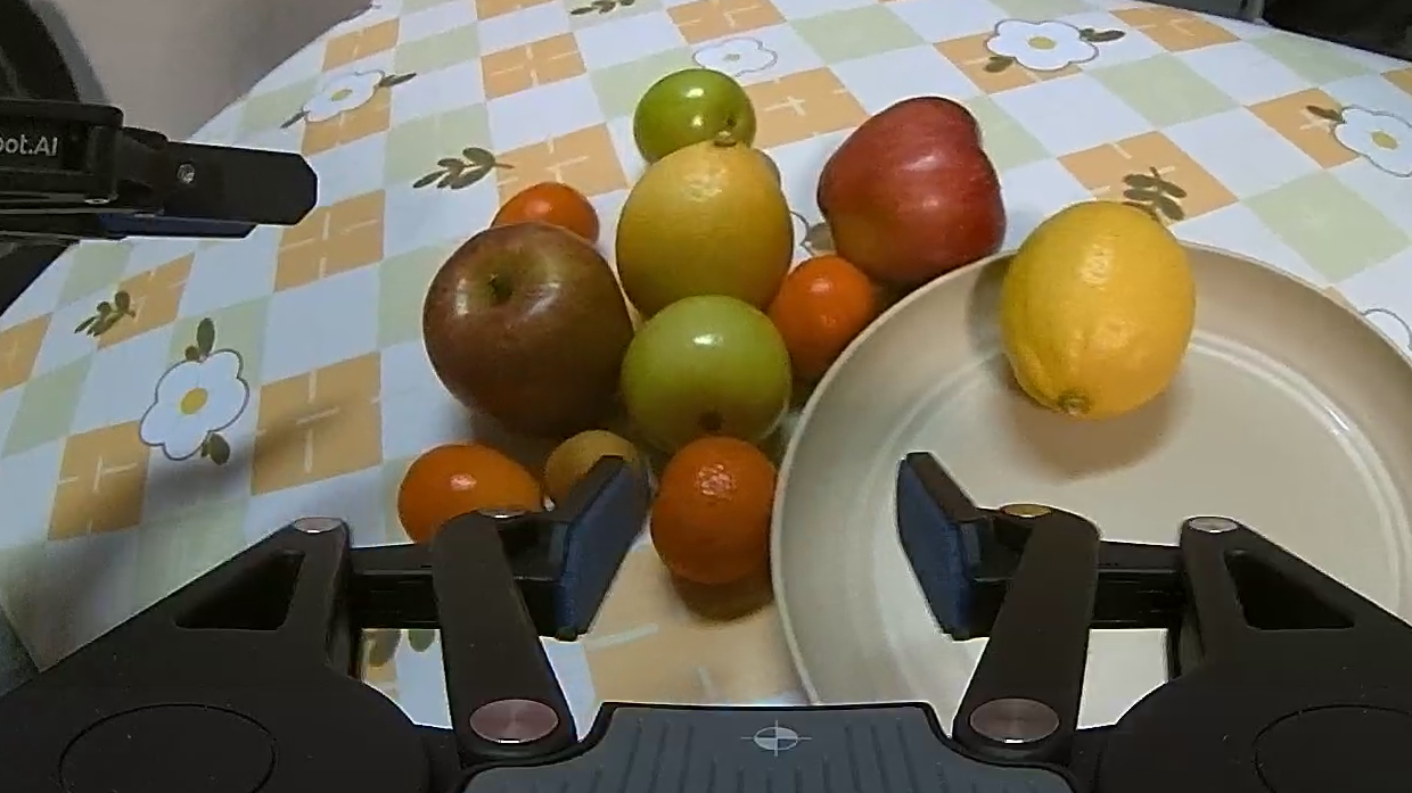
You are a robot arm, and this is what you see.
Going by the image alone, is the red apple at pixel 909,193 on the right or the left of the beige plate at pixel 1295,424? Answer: left
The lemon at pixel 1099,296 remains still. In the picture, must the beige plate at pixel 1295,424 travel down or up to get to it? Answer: up
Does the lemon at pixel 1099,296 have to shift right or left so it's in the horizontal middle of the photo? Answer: left
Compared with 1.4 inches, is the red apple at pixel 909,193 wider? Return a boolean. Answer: true
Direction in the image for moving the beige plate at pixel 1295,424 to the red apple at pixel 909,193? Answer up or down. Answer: up
